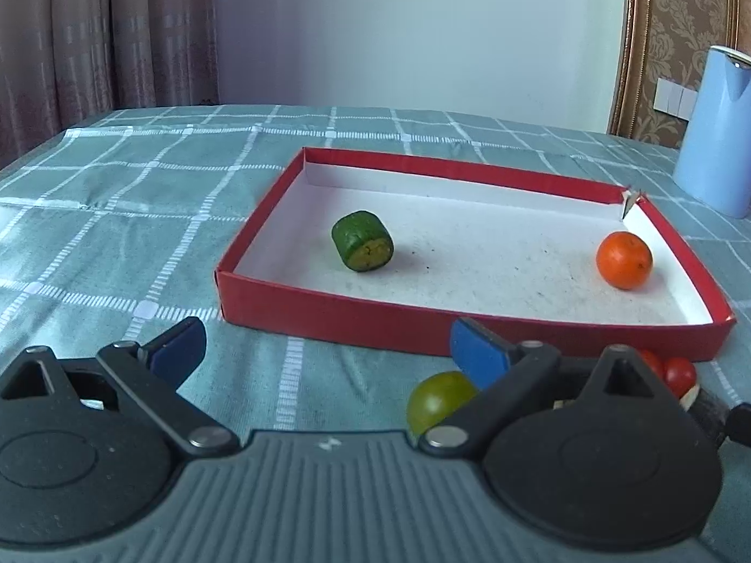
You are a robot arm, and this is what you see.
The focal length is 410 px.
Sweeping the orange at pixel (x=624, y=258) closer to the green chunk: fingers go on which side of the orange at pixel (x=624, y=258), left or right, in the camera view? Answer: right
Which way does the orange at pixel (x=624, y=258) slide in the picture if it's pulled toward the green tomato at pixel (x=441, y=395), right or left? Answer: left
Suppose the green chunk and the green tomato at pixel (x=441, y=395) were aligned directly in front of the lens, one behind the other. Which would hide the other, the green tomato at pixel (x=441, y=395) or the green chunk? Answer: the green tomato
